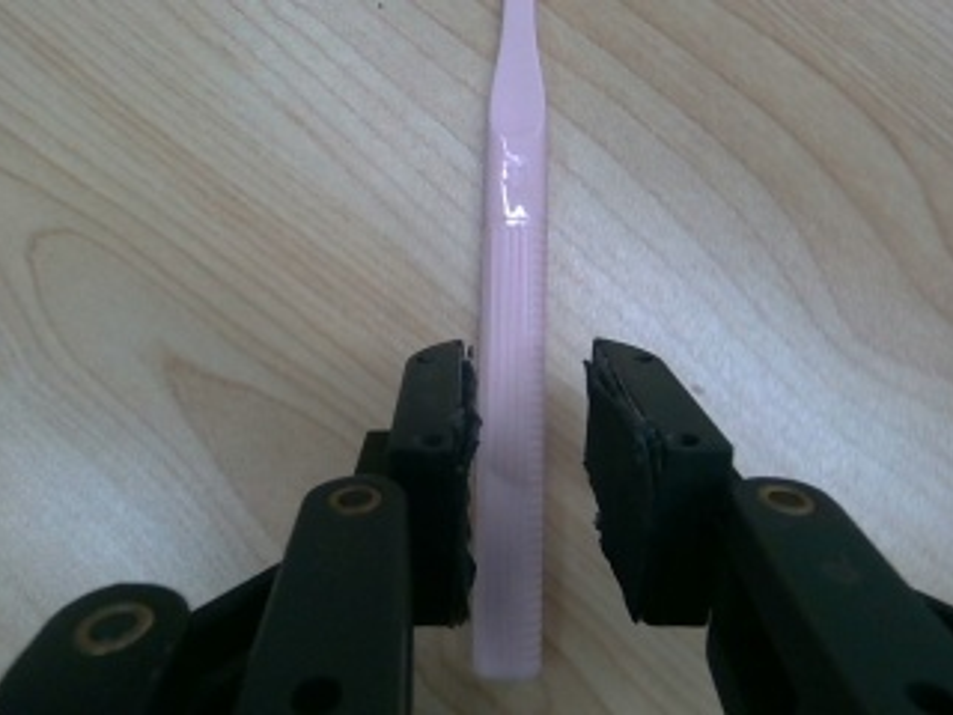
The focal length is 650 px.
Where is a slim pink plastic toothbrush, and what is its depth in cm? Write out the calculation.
Position in the image: (513, 251)
Edge pixels: (480, 339), (542, 339)
Apparent size = 542 - 480 = 62 px
Physical size ≈ 1.2 cm
Depth = focal length * physical size / apparent size = 650 * 1.2 / 62 = 12.6 cm
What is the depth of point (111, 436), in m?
0.134
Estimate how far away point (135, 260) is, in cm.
13.8
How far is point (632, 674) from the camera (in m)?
0.123
